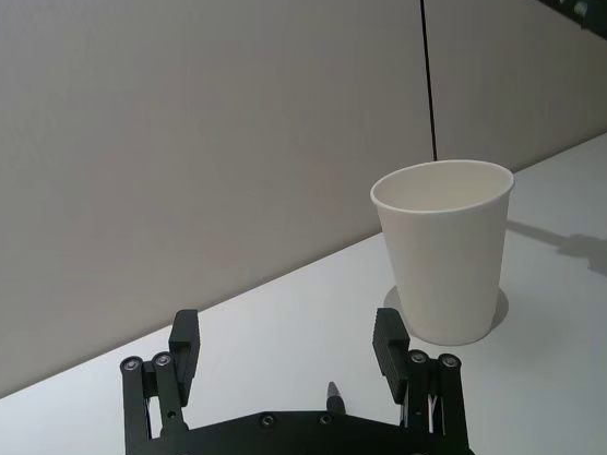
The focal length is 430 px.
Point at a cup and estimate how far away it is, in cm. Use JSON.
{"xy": [445, 249], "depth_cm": 25.9}
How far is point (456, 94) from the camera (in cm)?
46.9
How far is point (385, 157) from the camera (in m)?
0.461
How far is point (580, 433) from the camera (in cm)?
22.6
